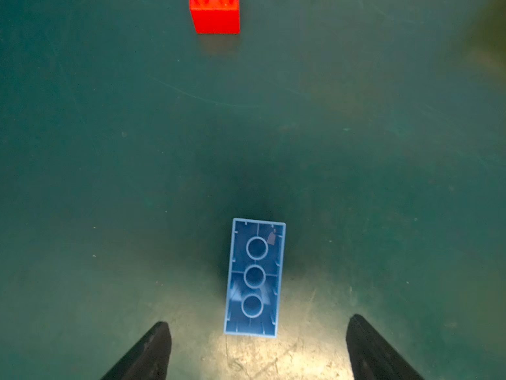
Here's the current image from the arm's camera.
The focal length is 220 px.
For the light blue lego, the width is 0.03 m.
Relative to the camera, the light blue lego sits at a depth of 0.14 m.
